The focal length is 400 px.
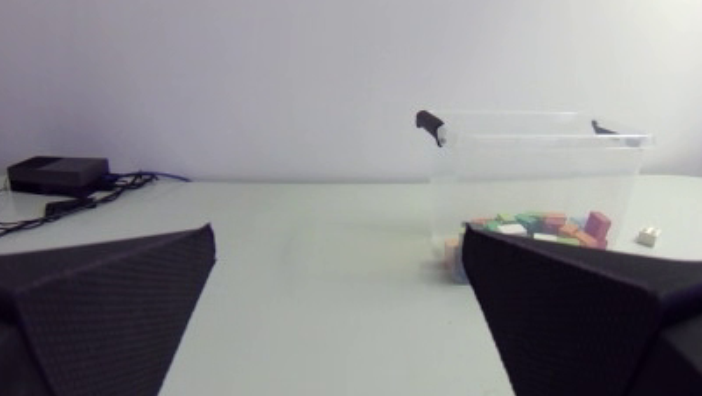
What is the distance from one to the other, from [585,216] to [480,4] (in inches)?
19.71

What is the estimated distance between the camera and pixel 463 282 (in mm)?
446

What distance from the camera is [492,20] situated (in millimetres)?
712

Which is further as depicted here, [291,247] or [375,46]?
[375,46]

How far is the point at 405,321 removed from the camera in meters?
0.388

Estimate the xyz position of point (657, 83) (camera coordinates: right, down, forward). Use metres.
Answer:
(0.785, -0.251, 0.757)

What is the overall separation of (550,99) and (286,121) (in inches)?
22.55

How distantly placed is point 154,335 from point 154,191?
0.752m

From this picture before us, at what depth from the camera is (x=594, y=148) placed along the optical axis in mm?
369

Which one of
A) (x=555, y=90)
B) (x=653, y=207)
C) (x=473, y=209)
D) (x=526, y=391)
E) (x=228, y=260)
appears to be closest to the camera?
(x=526, y=391)

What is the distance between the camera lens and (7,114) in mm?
759

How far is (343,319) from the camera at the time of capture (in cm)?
39.1

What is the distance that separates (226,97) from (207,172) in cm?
17.1

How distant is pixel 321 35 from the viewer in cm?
72.1

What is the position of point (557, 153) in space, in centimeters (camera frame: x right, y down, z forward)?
(21.6, -4.0, 37.3)

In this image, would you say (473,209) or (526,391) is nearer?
(526,391)

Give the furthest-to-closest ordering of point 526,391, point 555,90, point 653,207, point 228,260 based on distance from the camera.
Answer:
point 555,90 > point 653,207 > point 228,260 > point 526,391

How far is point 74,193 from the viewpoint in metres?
0.666

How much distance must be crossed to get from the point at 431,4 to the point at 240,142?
1.579ft

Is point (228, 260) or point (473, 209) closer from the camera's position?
point (473, 209)

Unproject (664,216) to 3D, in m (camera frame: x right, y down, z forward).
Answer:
(0.578, 0.061, 0.569)

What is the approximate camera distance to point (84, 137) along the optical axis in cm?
78.5

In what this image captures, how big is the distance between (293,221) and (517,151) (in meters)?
0.371
